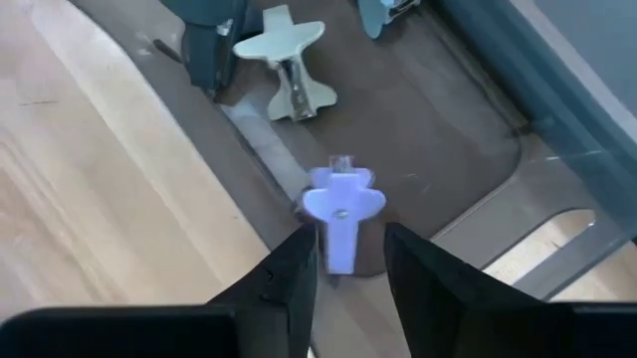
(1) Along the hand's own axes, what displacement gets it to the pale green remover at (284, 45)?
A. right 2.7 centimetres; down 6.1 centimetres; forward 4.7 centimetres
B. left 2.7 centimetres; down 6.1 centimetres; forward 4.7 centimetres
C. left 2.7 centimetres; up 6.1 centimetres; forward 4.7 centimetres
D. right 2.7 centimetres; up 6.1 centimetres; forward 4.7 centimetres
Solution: C
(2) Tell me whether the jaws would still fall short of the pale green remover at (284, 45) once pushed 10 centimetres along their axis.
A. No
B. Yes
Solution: A
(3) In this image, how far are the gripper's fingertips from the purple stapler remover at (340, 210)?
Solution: 1.7 centimetres.
